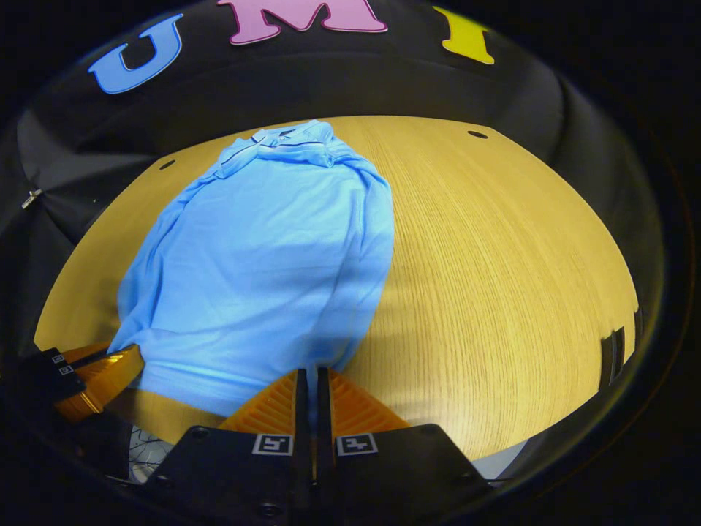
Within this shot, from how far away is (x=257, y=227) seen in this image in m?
0.233

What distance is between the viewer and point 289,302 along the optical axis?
17.4 centimetres

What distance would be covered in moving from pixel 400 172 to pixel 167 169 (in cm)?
58.0

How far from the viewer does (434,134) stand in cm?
42.5

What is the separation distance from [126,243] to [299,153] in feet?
1.087

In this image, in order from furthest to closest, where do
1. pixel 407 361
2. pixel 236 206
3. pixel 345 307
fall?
pixel 236 206
pixel 345 307
pixel 407 361

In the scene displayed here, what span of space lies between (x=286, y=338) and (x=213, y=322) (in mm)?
64

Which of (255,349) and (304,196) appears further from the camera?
(304,196)

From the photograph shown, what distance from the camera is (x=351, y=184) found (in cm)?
27.5

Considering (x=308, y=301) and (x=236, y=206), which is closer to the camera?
(x=308, y=301)

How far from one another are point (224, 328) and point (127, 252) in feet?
0.852

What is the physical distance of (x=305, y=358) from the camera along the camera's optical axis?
0.144m

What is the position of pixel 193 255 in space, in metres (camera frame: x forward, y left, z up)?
(0.207, 0.165, 0.010)

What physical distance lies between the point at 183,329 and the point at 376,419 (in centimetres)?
16.7

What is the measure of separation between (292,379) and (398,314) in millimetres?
91

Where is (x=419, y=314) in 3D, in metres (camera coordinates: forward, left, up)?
(0.167, -0.053, -0.043)

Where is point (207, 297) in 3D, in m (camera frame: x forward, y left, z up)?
(0.173, 0.123, -0.034)

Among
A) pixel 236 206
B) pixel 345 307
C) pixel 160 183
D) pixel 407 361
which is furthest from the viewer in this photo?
pixel 160 183

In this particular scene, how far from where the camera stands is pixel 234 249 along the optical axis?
0.212m

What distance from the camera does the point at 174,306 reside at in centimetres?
16.5

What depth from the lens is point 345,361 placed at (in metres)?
0.145

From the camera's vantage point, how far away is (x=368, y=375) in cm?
13.9

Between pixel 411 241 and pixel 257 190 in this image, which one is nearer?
pixel 411 241
